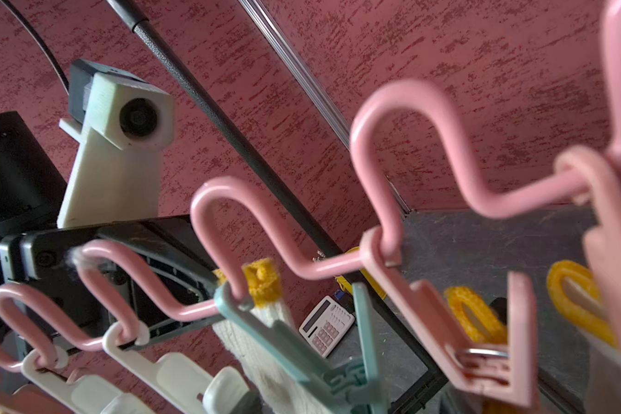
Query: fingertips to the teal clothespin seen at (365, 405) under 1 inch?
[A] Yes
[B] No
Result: [A] Yes
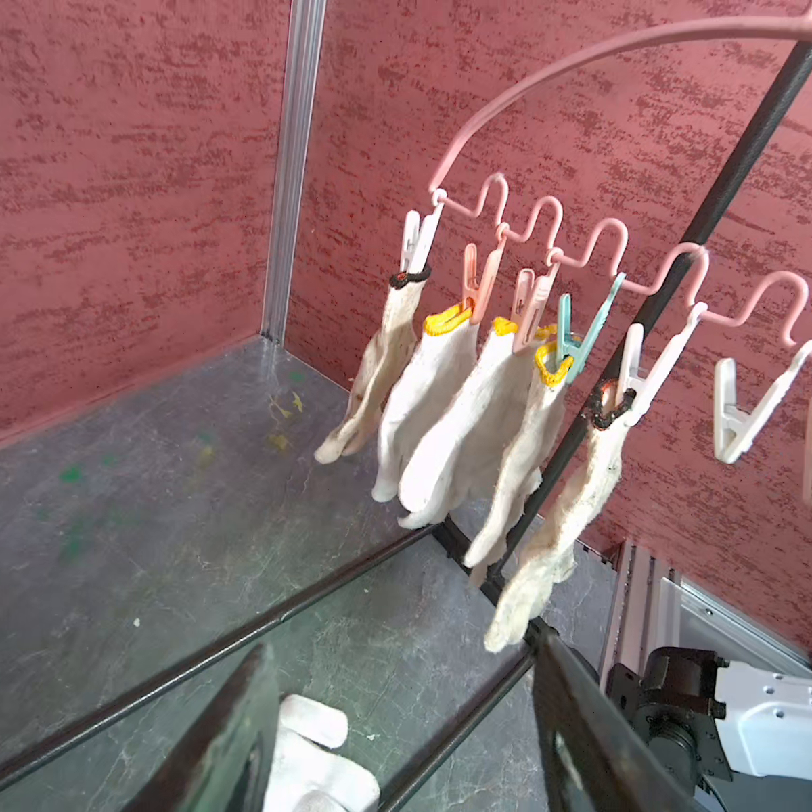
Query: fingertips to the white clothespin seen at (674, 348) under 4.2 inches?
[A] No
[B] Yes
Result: [A] No
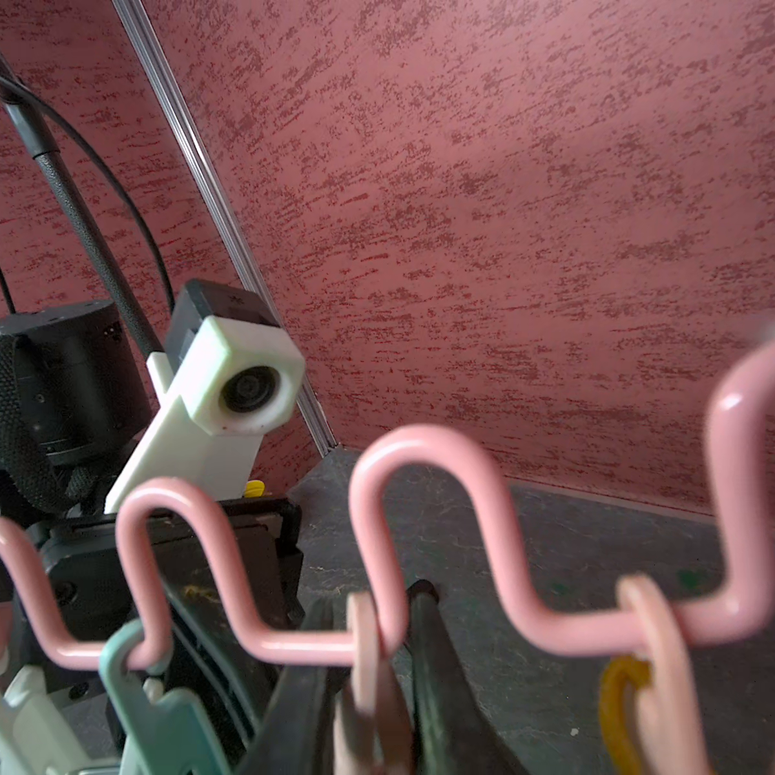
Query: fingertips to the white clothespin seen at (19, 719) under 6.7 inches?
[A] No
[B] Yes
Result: [B] Yes
